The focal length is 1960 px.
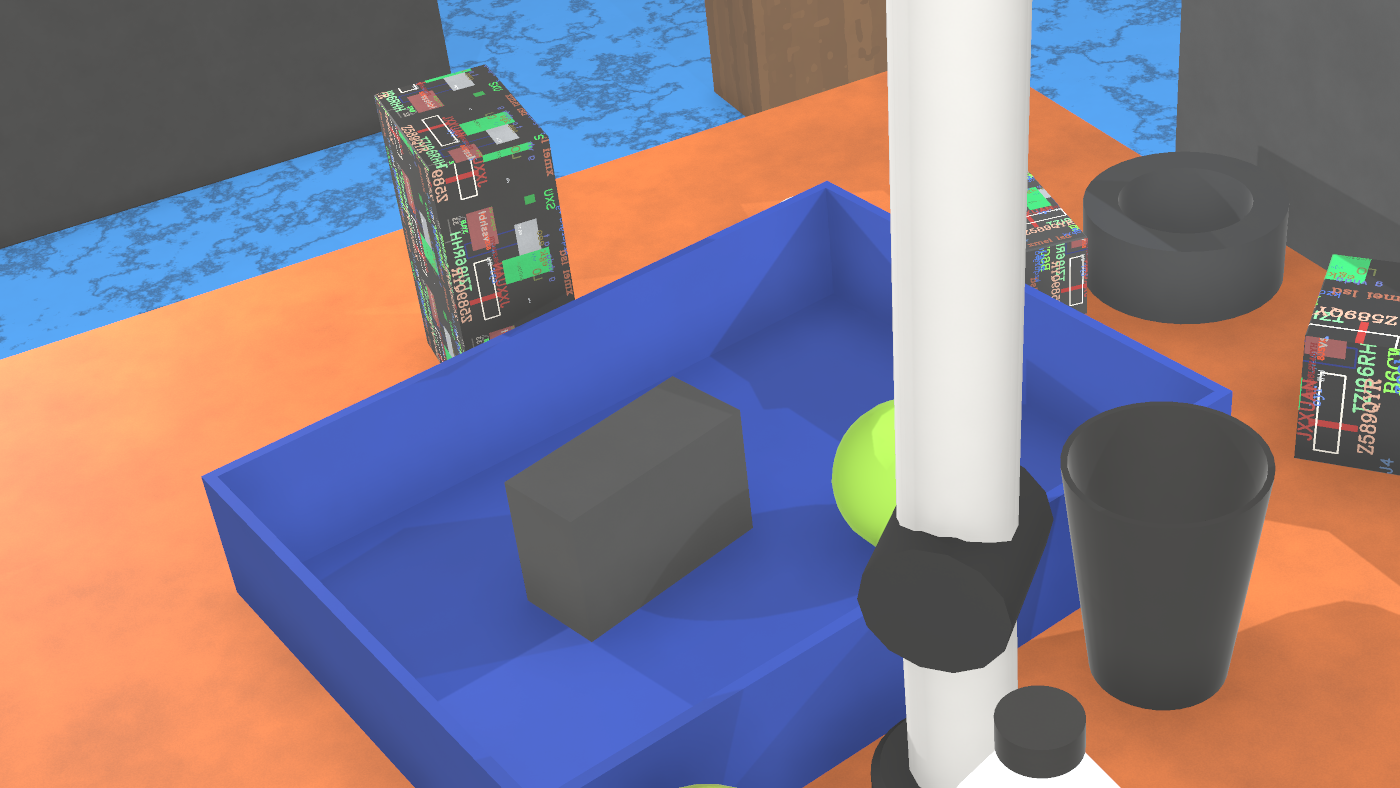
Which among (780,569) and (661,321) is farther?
(661,321)

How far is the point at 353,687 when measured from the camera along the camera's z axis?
0.892 metres

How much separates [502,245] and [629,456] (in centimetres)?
17.0

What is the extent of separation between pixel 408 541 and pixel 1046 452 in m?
0.336

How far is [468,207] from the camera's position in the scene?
1025mm

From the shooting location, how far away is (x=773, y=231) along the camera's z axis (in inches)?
44.17

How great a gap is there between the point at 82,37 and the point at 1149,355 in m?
2.377

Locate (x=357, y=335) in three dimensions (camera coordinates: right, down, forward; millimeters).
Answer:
(-208, -36, 1195)

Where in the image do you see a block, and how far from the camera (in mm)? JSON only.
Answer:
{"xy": [630, 506], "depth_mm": 925}

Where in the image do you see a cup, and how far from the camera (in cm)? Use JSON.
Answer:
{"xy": [1157, 572], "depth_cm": 81.3}

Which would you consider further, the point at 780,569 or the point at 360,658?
the point at 780,569

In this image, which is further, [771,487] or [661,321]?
[661,321]

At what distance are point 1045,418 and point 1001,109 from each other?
0.457m

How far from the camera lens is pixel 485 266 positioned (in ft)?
3.435

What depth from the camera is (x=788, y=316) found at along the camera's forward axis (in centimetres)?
115.8

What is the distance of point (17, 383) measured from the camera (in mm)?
1189

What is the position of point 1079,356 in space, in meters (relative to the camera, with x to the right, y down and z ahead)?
(0.195, -0.019, 1.007)

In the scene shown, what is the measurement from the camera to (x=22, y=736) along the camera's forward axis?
3.057 ft

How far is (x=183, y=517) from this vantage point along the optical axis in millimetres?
1061
